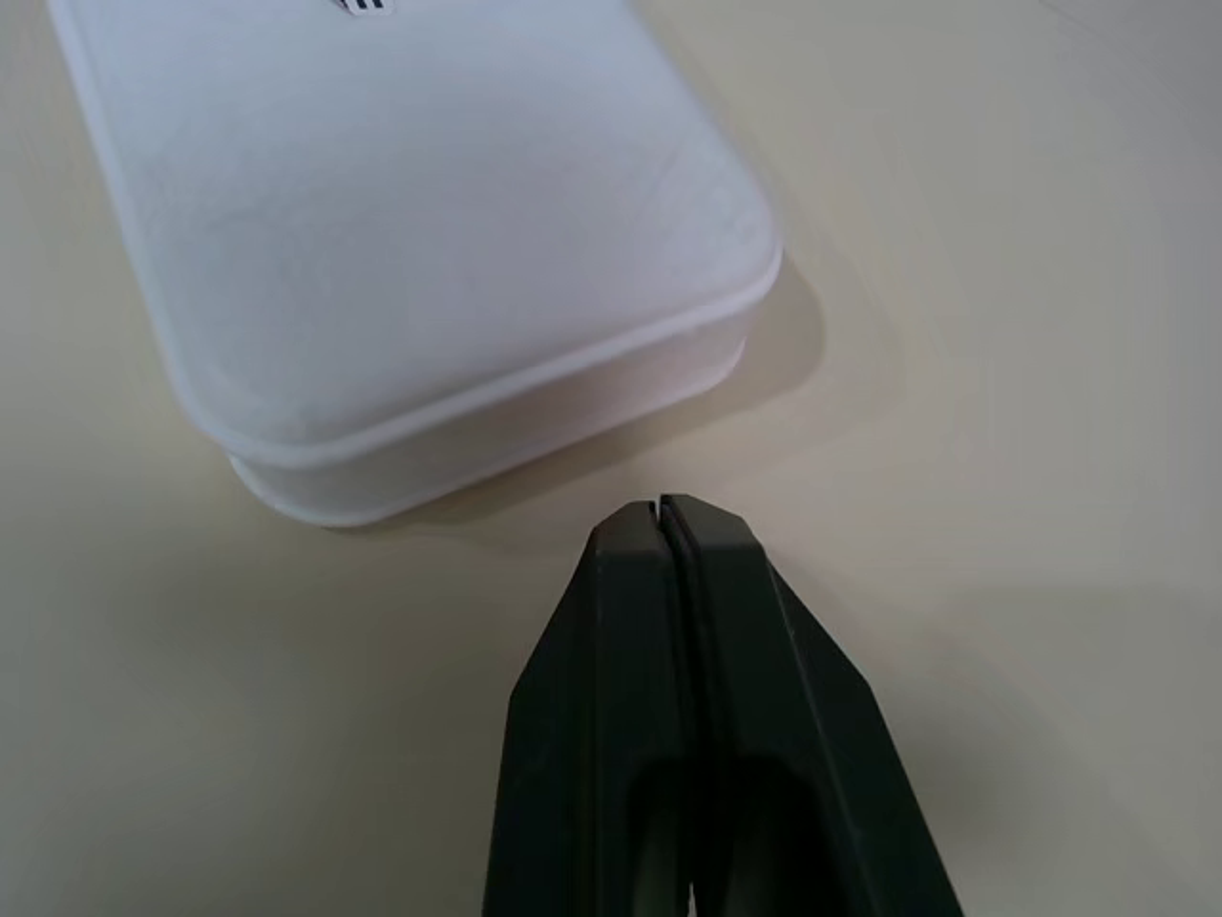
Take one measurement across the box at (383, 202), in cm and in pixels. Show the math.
True size ≈ 7.6 cm
Endpoints: (140, 285), (696, 97)
Size in pixels = √((696 − 140)² + (285 − 97)²) = 587 px
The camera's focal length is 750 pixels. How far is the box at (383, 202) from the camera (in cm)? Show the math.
Depth = focal length × true size / size in pixels = 750 × 7.6 / 587 = 9.7 cm
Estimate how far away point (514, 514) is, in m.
0.105
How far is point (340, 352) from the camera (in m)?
0.083
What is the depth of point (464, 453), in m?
0.095
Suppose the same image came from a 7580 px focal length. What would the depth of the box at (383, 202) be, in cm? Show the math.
Depth = focal length × true size / size in pixels = 7580 × 7.6 / 587 = 98.1 cm
